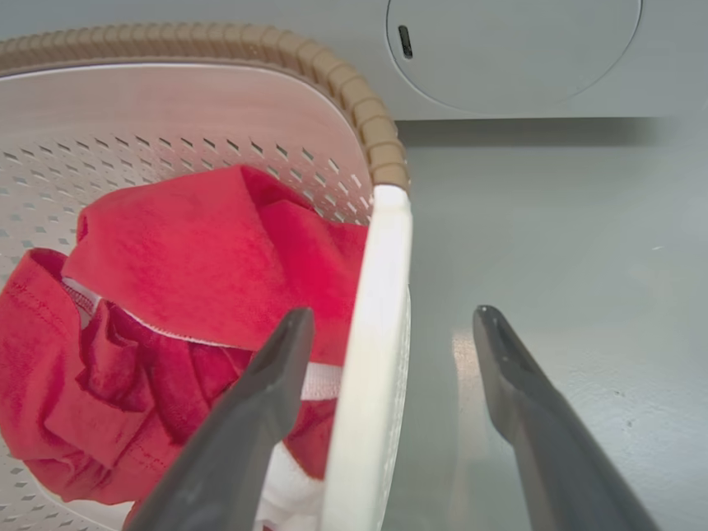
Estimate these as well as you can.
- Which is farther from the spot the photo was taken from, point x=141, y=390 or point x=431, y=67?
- point x=431, y=67
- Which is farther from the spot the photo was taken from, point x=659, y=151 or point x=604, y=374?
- point x=659, y=151
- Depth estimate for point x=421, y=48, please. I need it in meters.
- approx. 0.217 metres
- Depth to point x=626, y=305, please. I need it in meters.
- approx. 0.211 metres
